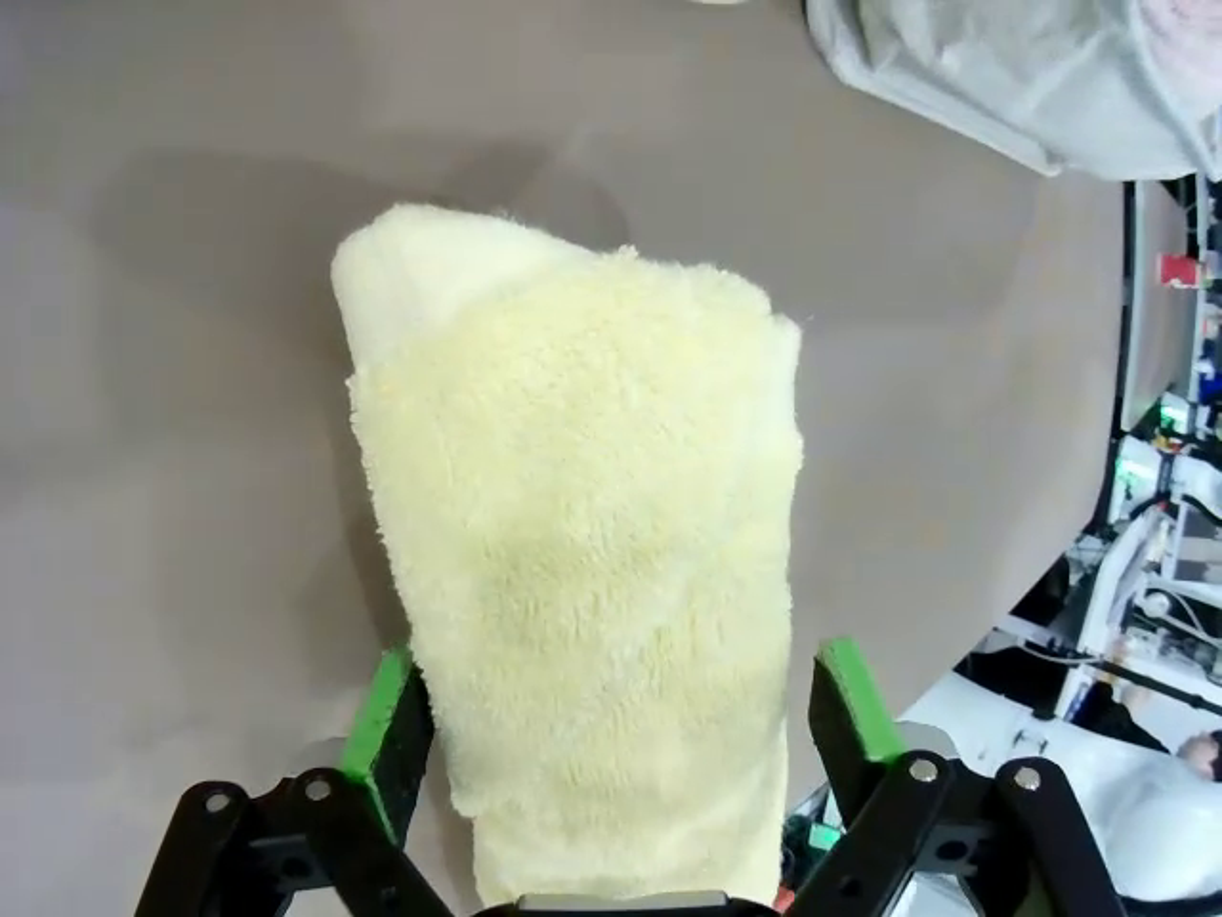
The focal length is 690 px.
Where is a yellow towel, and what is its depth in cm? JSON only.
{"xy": [590, 610], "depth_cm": 10.3}
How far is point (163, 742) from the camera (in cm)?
11.8
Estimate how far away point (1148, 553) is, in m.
1.911
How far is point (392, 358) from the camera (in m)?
0.097
